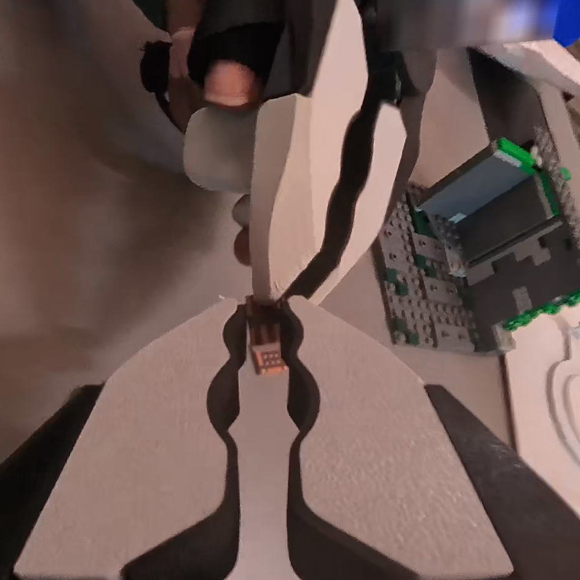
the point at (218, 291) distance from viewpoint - 0.233 m
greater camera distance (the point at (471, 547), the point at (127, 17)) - the point at (127, 17)
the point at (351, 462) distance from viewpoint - 0.077 m
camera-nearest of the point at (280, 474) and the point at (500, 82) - the point at (280, 474)
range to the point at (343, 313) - 0.276 m
